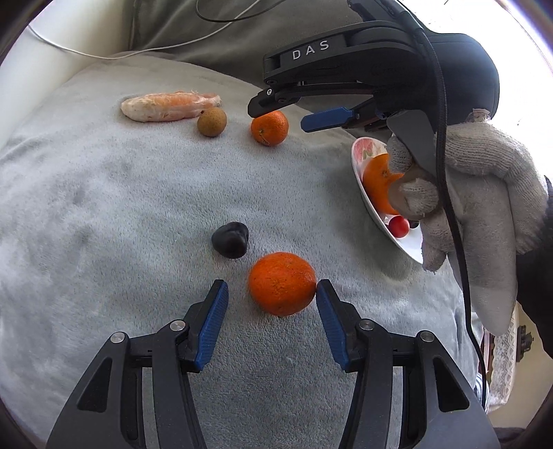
Is it false that the tangerine at pixel <281, 281> is closer to the camera than the small brown round fruit at pixel <212, 122>?
no
If the small brown round fruit at pixel <212, 122> and the tangerine at pixel <281, 281> were slid sideways until both sat on one line of sight from the camera, which would block the view of the other, the small brown round fruit at pixel <212, 122> or the tangerine at pixel <281, 281>?
the tangerine
Reading the picture upward from its lower edge, which comes last, the small brown round fruit at pixel <212, 122> or the tangerine at pixel <281, 281>?
the small brown round fruit
